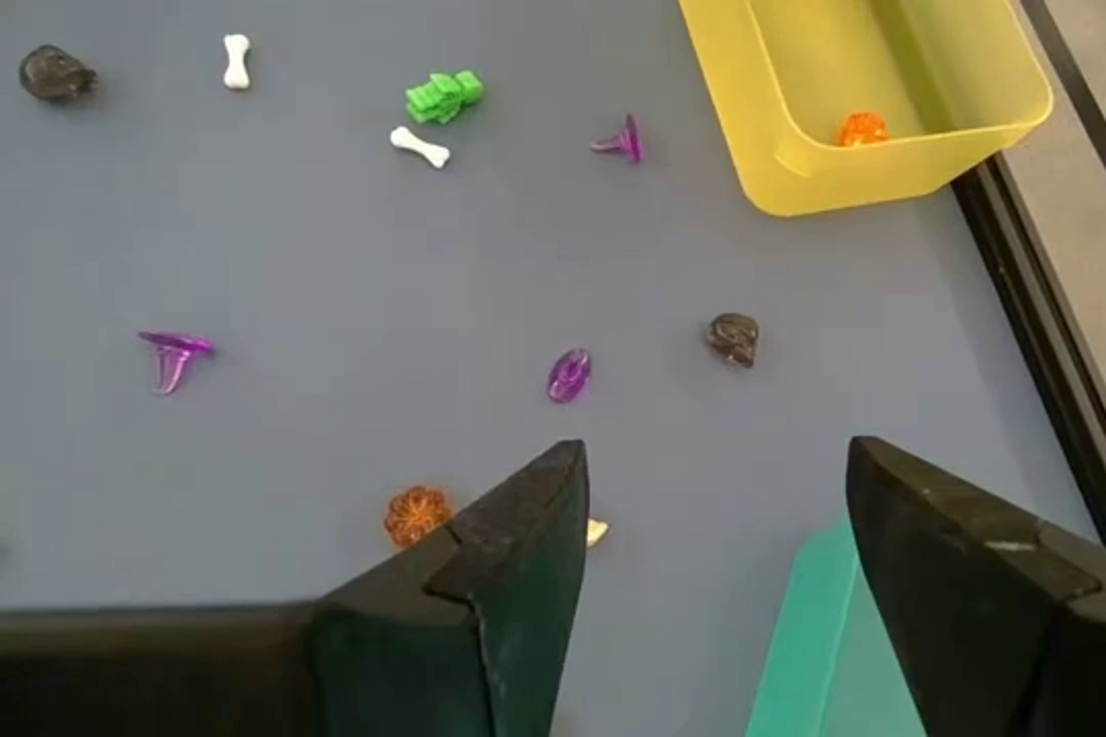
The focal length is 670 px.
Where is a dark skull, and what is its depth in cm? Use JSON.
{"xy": [732, 338], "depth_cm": 28.3}
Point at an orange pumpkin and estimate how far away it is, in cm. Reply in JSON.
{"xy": [414, 514], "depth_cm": 24.2}
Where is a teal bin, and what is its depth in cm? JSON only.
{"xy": [820, 635], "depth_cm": 21.7}
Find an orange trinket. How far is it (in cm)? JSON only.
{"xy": [861, 127], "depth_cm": 33.0}
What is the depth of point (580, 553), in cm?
9.9
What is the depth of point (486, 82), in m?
0.31
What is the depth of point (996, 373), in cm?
31.6
